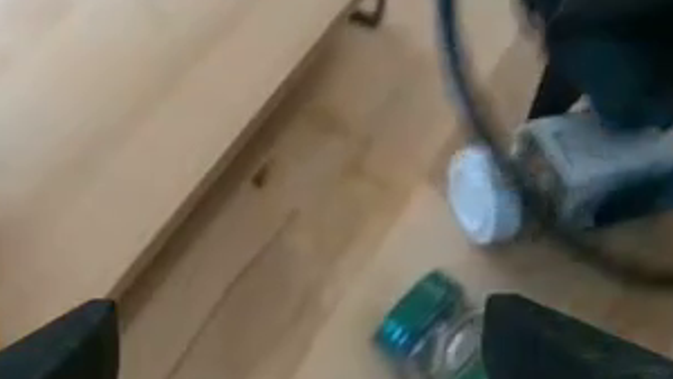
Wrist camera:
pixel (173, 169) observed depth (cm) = 32.1
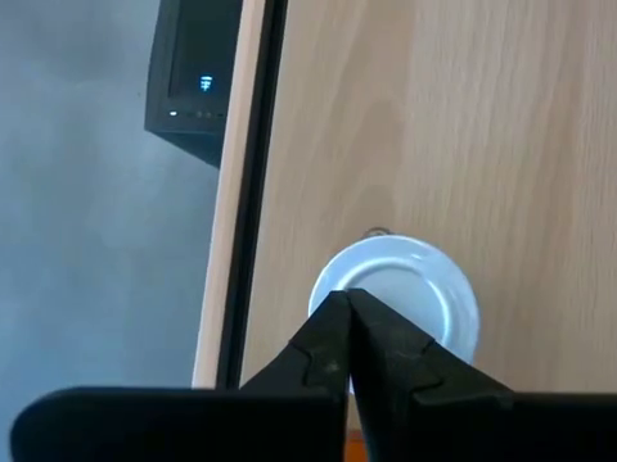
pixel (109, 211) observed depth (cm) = 119.5
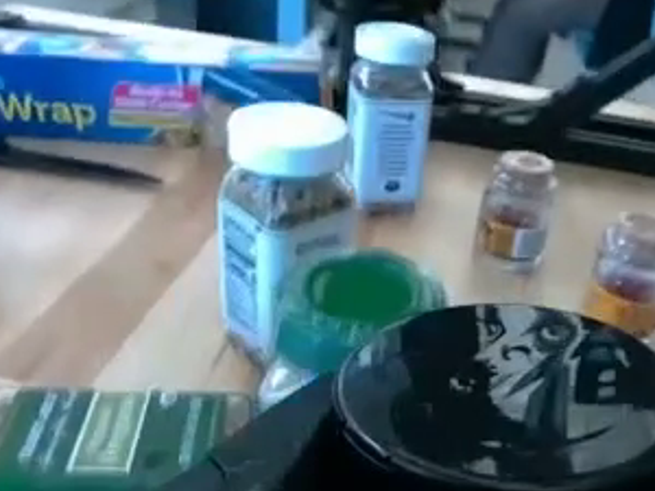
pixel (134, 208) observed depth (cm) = 43.5
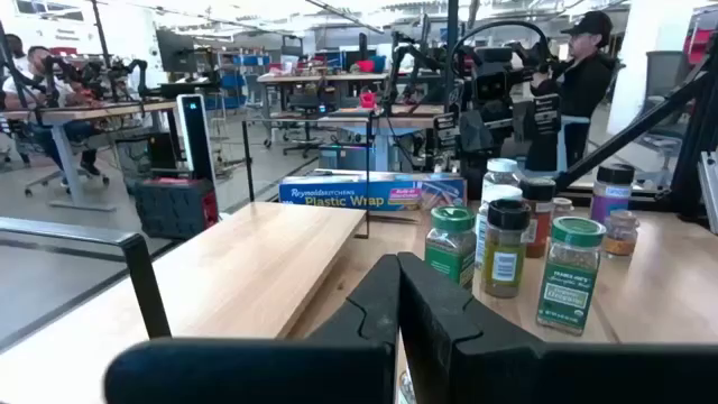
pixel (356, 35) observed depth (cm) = 425.1
